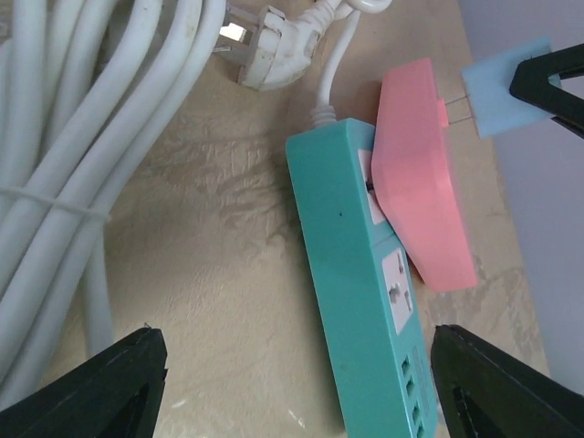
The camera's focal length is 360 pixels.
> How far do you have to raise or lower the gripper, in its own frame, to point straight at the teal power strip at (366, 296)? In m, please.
down: 0.024
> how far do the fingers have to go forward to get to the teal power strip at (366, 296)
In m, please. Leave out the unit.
0.053
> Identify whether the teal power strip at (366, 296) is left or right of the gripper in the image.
right
